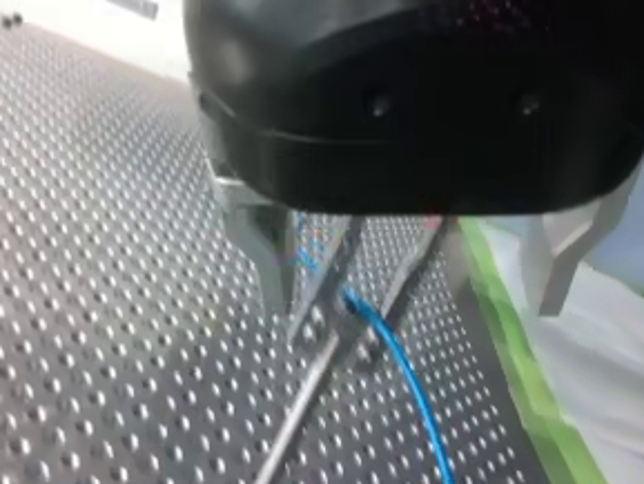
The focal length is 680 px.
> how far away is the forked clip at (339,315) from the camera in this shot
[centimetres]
21.8 cm.
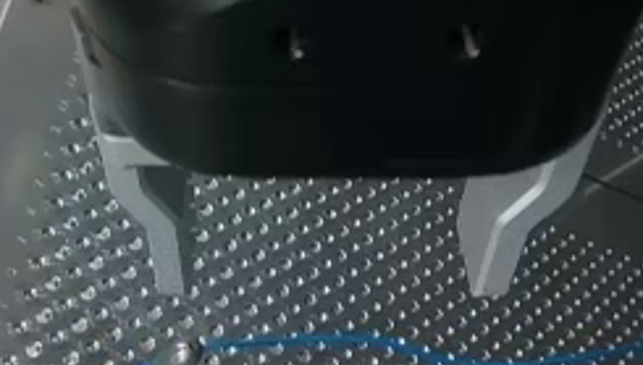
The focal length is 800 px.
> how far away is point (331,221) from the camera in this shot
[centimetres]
55.8 cm.
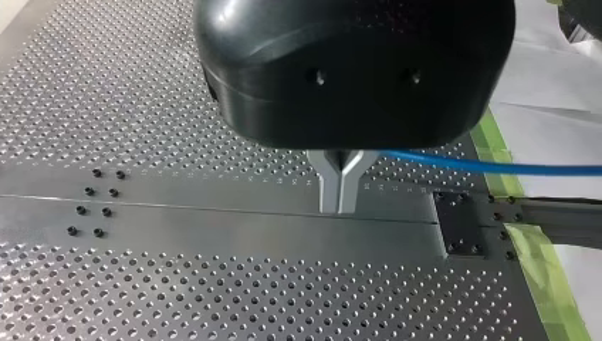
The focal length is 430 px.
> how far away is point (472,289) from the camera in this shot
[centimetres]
50.7 cm.
